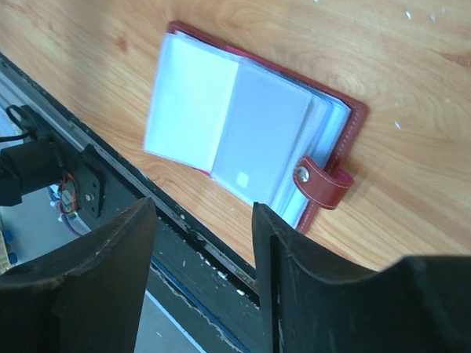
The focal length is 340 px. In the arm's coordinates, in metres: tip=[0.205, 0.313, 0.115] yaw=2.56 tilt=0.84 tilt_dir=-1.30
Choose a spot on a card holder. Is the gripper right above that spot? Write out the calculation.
Card holder: pixel (323, 183)
Spot straight below the gripper: (296, 155)
Offset right in the picture ≈ 0.023 m
Offset up in the picture ≈ -0.009 m
Picture right, in the arm's axes = (cos(yaw), sin(yaw)) = (cos(2.56), sin(2.56)) = (-0.836, 0.549)
Picture up, in the arm's axes = (-sin(yaw), cos(yaw)) = (-0.549, -0.836)
Move = offset right × picture right + offset up × picture up = 0.023 × (-0.836, 0.549) + (-0.009) × (-0.549, -0.836) = (-0.014, 0.020) m
Target = tip + move = (0.205, 0.313) + (-0.014, 0.020) = (0.191, 0.333) m
Distance to move = √((-0.014)² + 0.020²) = 0.024 m
Lined up (within 0.02 m)? 0.024 ≥ 0.02, so no
